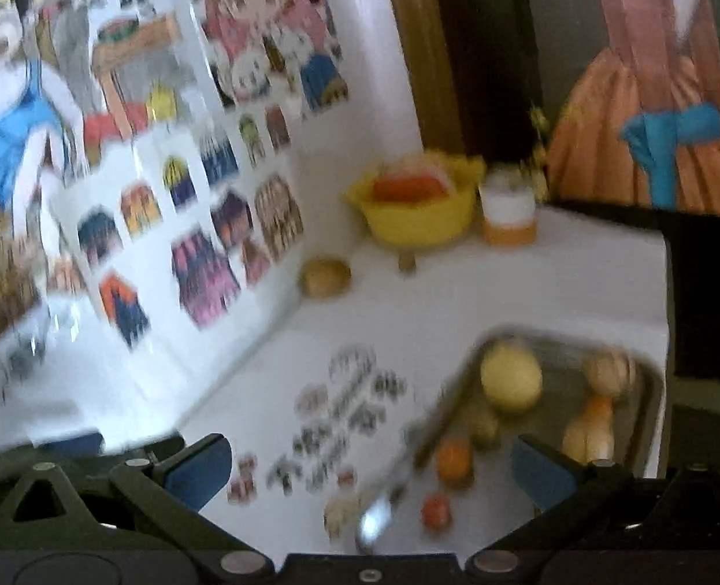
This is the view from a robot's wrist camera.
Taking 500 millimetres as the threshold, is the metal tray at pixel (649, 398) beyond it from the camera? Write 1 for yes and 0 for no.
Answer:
0
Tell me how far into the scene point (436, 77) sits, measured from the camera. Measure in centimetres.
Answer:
64.3 centimetres
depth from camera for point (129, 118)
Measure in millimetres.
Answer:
368 millimetres
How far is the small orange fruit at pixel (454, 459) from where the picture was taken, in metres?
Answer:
0.331 metres
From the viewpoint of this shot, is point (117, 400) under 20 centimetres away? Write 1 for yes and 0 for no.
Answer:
0
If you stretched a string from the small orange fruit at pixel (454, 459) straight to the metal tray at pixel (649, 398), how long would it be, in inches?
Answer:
7.8 inches
